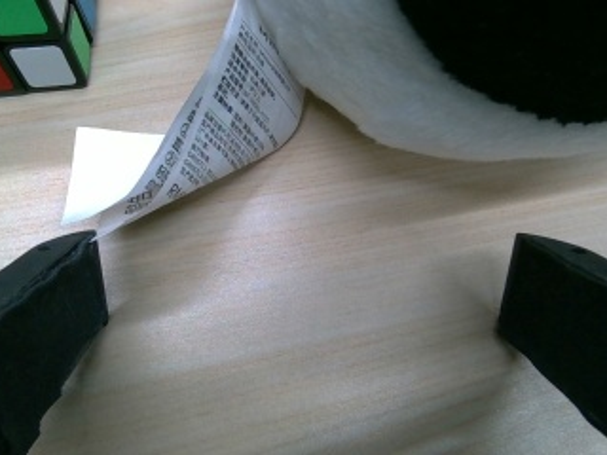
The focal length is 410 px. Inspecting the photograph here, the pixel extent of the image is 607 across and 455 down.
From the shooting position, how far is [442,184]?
0.384 ft

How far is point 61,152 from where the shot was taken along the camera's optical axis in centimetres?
11.3

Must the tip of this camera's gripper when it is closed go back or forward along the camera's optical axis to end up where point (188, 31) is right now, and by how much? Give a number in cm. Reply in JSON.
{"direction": "forward", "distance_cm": 2.7}

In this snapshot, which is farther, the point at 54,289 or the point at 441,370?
the point at 441,370

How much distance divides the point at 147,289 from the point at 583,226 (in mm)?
113

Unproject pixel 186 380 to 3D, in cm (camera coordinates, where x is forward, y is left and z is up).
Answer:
(8.8, 2.6, -3.3)

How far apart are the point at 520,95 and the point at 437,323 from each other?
5.2 centimetres

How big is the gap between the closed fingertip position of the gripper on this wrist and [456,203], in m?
0.04

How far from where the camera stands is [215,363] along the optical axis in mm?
90

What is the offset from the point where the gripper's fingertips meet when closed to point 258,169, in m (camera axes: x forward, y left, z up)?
(0.001, 0.012, 0.024)

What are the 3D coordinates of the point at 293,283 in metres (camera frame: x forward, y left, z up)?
(0.100, 0.003, -0.014)

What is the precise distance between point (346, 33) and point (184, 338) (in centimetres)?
7.3

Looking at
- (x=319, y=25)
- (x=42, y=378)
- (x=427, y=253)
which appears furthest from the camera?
(x=427, y=253)

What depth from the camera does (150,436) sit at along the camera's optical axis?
0.08 metres

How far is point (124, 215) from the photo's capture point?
0.09m

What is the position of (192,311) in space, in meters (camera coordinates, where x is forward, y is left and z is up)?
(0.095, 0.026, -0.020)

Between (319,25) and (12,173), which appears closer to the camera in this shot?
(319,25)

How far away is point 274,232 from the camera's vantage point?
0.349ft

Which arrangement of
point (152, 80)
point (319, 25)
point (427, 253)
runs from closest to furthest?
1. point (319, 25)
2. point (427, 253)
3. point (152, 80)

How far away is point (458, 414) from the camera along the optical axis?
90mm

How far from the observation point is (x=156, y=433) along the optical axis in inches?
3.24

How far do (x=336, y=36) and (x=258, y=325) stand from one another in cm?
6.3

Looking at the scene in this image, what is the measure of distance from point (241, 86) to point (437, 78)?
0.04 metres

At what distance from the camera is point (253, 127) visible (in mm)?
104

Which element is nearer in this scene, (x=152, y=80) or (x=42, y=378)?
(x=42, y=378)

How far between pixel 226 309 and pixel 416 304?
0.04 m

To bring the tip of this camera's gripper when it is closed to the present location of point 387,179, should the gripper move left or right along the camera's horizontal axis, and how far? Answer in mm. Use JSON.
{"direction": "right", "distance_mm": 24}
